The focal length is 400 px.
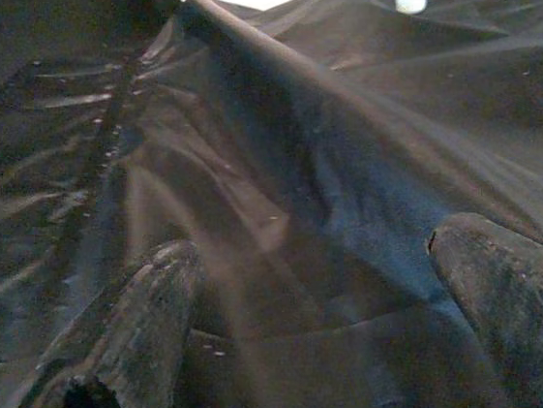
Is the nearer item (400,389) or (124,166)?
(400,389)

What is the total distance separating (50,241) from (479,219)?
146 mm

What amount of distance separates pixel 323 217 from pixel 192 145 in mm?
83

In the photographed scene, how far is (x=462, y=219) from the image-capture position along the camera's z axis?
3.63 inches

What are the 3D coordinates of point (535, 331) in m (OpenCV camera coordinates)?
(0.044, 0.021, 0.064)

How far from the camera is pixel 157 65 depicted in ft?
0.93

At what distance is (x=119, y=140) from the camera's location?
0.21 meters

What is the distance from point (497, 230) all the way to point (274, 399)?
7.4 centimetres

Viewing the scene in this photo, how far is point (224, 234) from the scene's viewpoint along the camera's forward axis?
0.511 feet

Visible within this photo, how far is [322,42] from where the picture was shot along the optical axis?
27.0 cm

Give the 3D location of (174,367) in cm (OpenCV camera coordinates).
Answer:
(-2.0, 3.4, 8.2)

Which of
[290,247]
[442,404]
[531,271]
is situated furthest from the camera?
[290,247]

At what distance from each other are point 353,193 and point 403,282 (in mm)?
40

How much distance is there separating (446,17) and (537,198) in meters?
0.18

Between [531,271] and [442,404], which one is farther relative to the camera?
[442,404]

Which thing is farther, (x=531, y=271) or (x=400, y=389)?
(x=400, y=389)

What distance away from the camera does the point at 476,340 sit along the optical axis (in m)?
0.11

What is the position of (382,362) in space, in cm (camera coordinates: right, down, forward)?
(3.2, 4.6, 11.3)

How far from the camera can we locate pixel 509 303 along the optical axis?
71 millimetres

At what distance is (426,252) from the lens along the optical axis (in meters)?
0.13

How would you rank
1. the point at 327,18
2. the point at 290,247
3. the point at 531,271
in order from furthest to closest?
1. the point at 327,18
2. the point at 290,247
3. the point at 531,271

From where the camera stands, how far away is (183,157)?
0.618 feet
